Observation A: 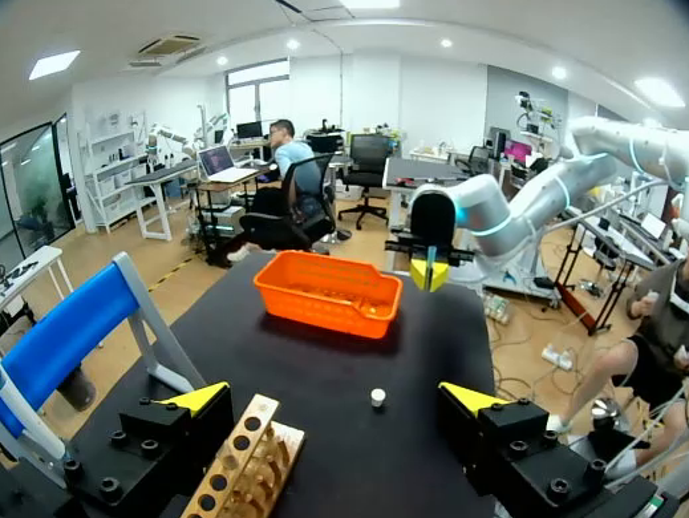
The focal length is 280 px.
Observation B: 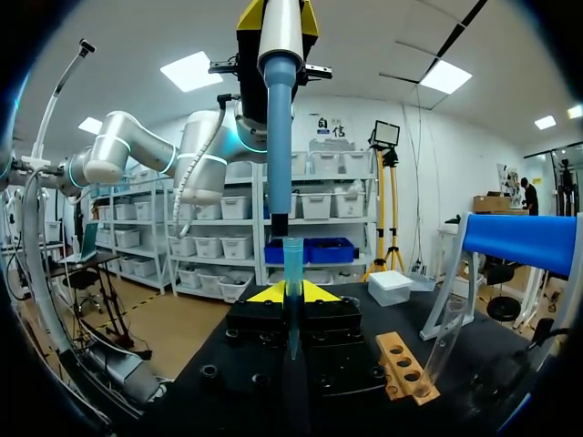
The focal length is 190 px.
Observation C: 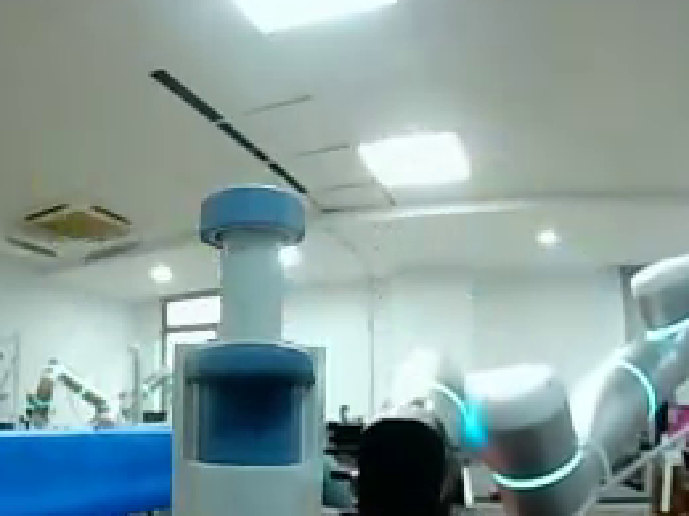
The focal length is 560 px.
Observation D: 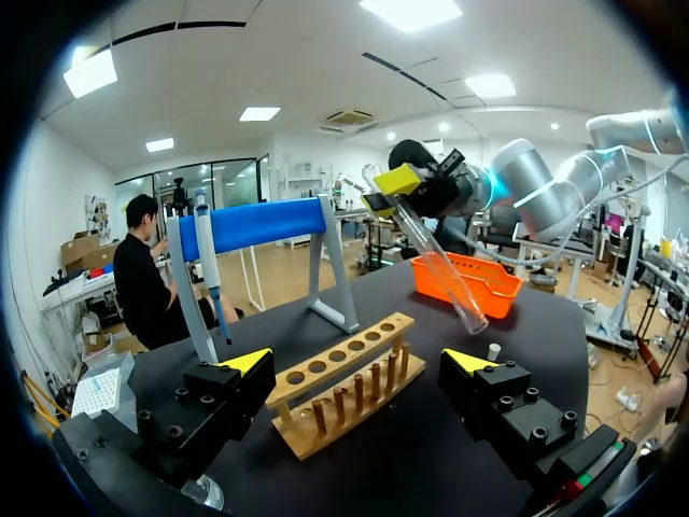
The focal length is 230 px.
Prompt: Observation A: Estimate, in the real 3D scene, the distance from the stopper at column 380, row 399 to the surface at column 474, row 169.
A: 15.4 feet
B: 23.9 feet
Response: A

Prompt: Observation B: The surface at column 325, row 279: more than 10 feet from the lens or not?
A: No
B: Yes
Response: A

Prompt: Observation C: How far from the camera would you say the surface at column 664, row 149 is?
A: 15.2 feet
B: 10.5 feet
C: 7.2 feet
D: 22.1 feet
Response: B

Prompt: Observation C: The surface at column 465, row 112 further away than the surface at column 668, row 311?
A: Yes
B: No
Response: A

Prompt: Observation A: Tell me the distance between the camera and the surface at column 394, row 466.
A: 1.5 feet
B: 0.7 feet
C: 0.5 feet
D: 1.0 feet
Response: D

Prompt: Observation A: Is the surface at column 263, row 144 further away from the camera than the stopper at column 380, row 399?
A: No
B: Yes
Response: B

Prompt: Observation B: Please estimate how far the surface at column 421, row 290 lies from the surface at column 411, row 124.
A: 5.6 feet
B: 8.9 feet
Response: B

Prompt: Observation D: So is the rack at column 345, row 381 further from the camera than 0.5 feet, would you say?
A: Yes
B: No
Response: A

